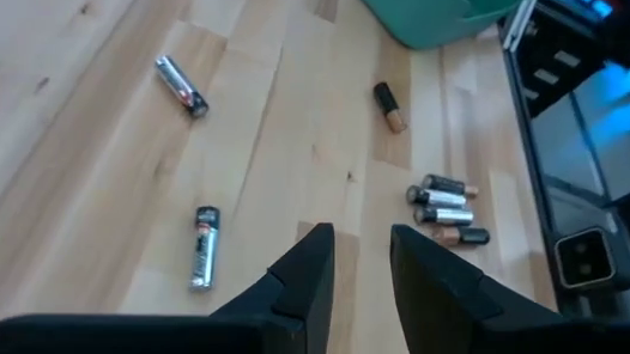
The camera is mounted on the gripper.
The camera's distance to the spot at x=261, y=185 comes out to 10.7 inches.
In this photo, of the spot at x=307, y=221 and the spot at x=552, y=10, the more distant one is the spot at x=552, y=10.
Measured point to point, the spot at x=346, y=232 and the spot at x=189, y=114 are 5.5 inches apart.
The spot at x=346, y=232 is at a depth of 11.0 inches.
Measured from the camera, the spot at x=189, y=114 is 11.0 inches away.
